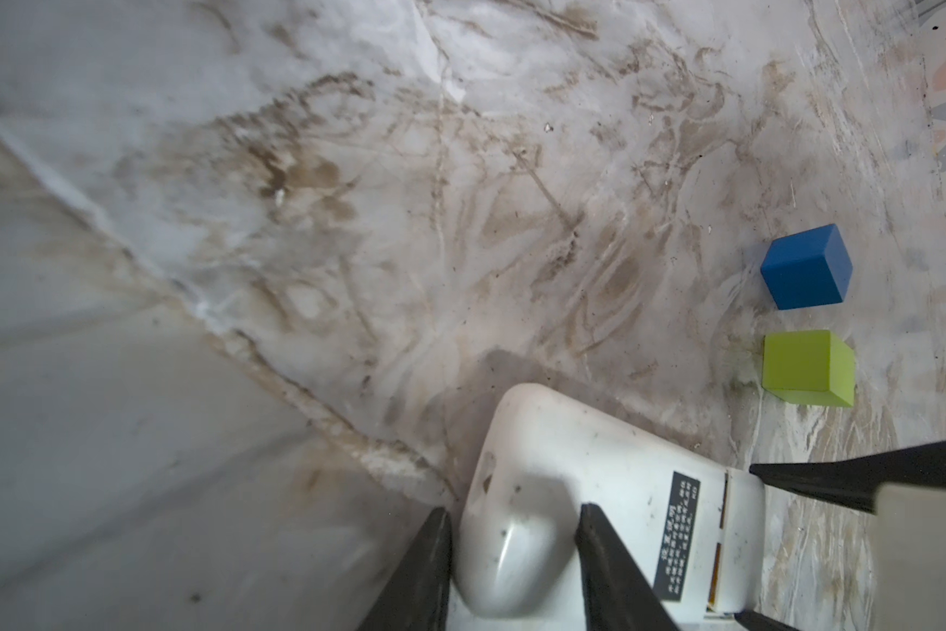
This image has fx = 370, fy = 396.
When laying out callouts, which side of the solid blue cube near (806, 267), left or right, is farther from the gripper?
Right.
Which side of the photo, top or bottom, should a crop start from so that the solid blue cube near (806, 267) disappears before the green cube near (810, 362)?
Top.
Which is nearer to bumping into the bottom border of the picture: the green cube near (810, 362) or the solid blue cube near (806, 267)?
The green cube.
